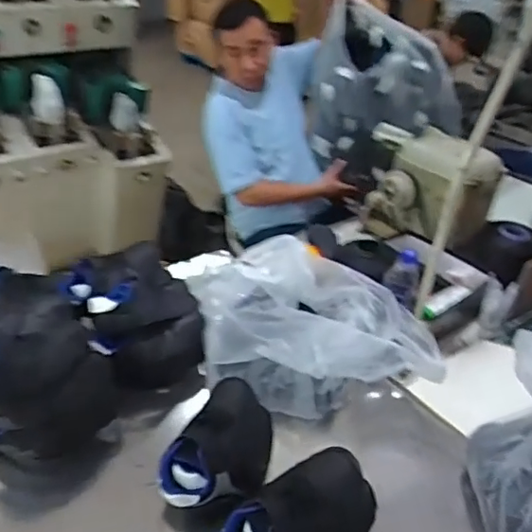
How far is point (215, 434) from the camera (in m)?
0.763
